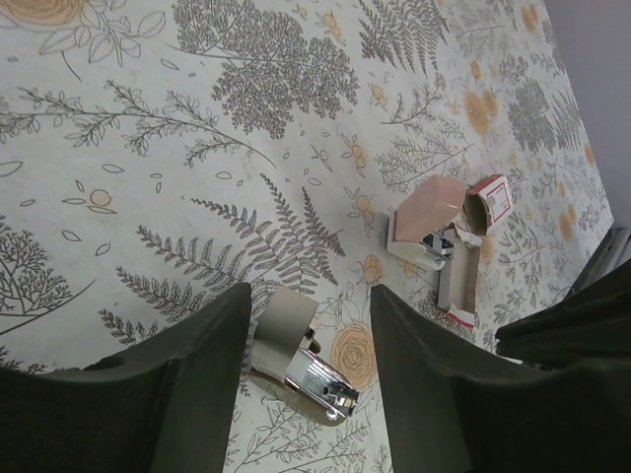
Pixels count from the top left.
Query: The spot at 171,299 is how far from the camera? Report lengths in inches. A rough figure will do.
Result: 7 in.
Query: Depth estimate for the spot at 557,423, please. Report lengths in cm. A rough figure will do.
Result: 4 cm.
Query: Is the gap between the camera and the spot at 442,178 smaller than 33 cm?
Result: Yep.
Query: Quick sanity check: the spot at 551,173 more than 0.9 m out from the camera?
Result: Nope.
